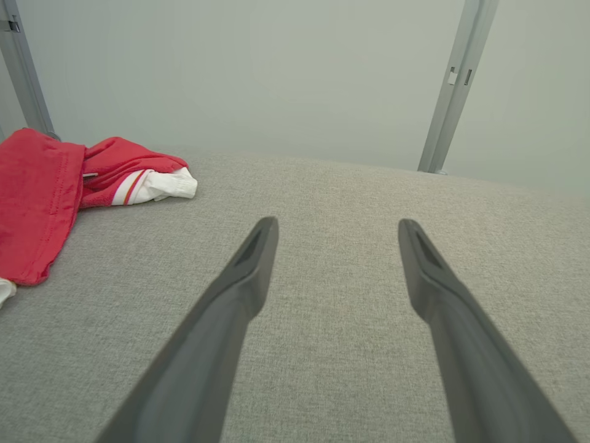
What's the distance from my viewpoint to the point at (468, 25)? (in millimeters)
585
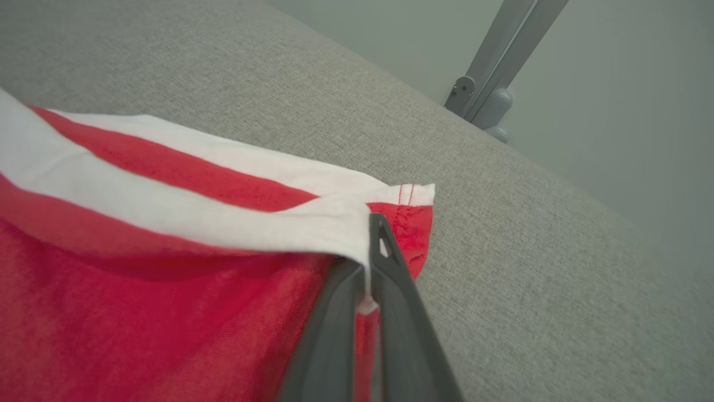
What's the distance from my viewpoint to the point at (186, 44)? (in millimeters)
189
